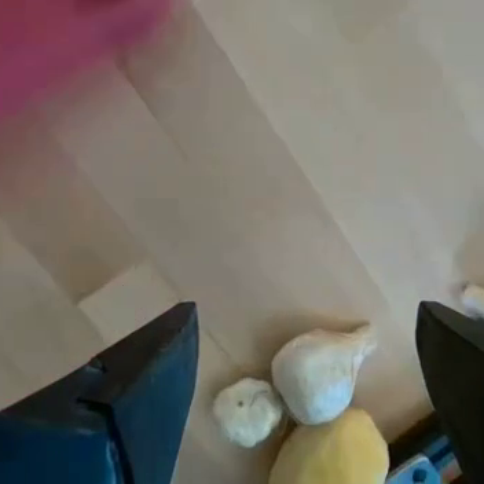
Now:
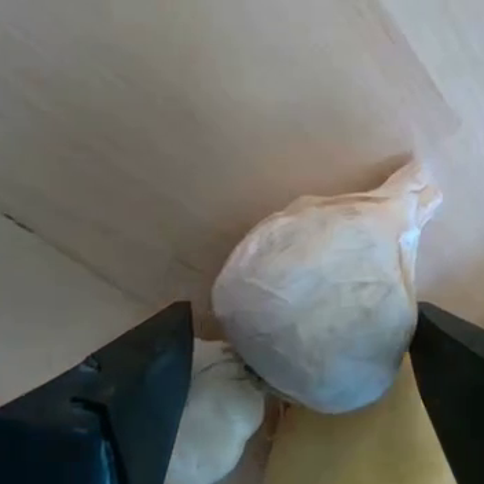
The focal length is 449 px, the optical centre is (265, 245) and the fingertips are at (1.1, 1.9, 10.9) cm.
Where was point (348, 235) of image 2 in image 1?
[333, 349]
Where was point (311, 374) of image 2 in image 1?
[306, 402]
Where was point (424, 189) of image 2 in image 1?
[370, 338]
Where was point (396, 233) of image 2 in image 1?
[353, 354]
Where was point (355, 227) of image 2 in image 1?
[337, 347]
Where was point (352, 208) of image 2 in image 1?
[338, 339]
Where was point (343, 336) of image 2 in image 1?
[323, 389]
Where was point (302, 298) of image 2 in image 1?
[308, 370]
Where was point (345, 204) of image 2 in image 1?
[335, 336]
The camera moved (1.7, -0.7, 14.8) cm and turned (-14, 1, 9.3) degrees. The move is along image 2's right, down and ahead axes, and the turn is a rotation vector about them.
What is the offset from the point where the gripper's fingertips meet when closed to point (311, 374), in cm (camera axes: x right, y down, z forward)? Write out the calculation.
Same point in image 1: (306, 402)
Lens distortion: small
With the camera's turn undone = (306, 402) rotated by (14, -1, -9.3) degrees = (311, 279)
Shift in y = 279 − 374 = -95 px
Pixels from centre = 279 − 245 = 34 px
Depth = (focal length × move down − pixels from centre × move ahead) ÷ shift = (449 × (-0.7) − 34 × 14.8) ÷ (-95) = (-314.3 − 503.2) ÷ (-95) = -817.5 ÷ (-95) = 8.6 cm
Right of the camera = (x − centre x) × depth ÷ focal length = (311 − 265) × 8.6 ÷ 449 = 0.9 cm
Down from the camera = (y − centre y) × depth ÷ focal length = (374 − 245) × 8.6 ÷ 449 = 2.5 cm
Offset = (right, down, depth) − fingertips = (0.9, 2.5, 8.6) − (1.1, 1.9, 10.9) = (-0.2, 0.6, -2.3) cm
If I closed now, would that point be between the fingertips? yes
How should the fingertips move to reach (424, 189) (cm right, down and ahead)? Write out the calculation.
Same point in image 1: (370, 338)
Lens distortion: small
With the camera's turn undone = (370, 338) rotated by (14, -1, -9.3) degrees = (365, 210)
Shift in x = 365 − 424 = -59 px
Pixels from centre = 365 − 265 = 100 px
Depth = (focal length × move right − pixels from centre × move ahead) ÷ shift = (449 × 1.7 − 100 × 14.8) ÷ (-59) = (763.3 − 1480) ÷ (-59) = -716.7 ÷ (-59) = 12.1 cm
Right of the camera = (x − centre x) × depth ÷ focal length = (424 − 265) × 12.1 ÷ 449 = 4.3 cm
Down from the camera = (y − centre y) × depth ÷ focal length = (189 − 245) × 12.1 ÷ 449 = -1.5 cm
Offset = (right, down, depth) − fingertips = (4.3, -1.5, 12.1) − (1.1, 1.9, 10.9) = (3.2, -3.4, 1.2) cm
If I closed now, would that point be between the fingertips? no
